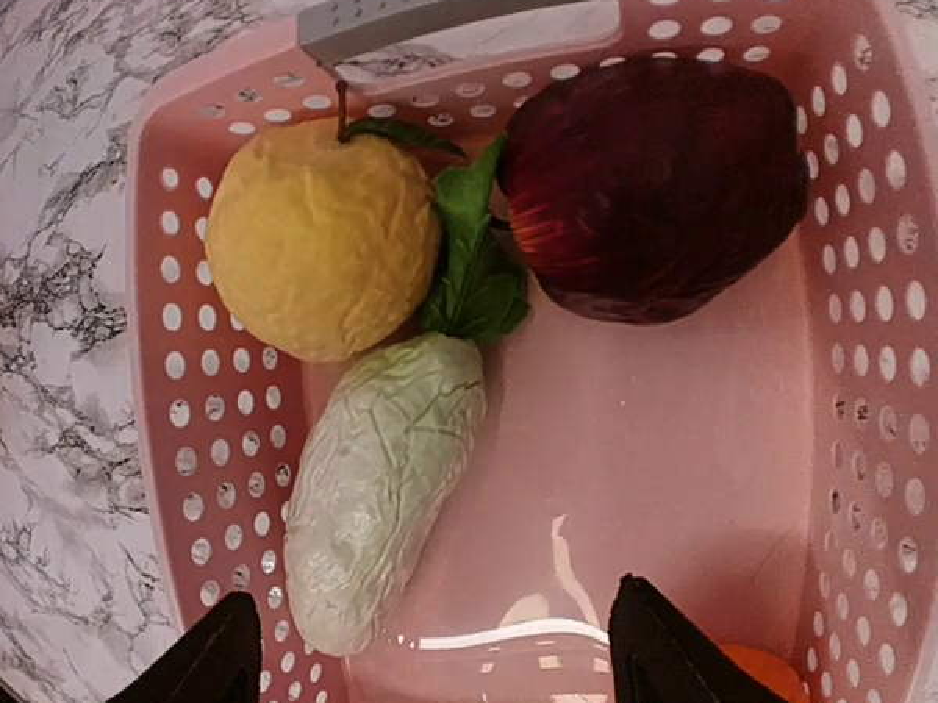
If the image is turned a quarter turn counterclockwise, does the red fruit at (654, 178) end up lower or higher than the green leaf at (477, 303)?
a: higher b: lower
-> a
To switch this shot from landscape to portrait, suppose you rotate it a quarter turn to the right, clockwise. Would the red fruit at (654, 178) then sit below or above the green leaf at (477, 303)?
a: below b: above
-> a
Of the red fruit at (654, 178) and the green leaf at (477, 303), is the green leaf at (477, 303) the one that isn't nearer the camera?
a: yes b: no
-> a
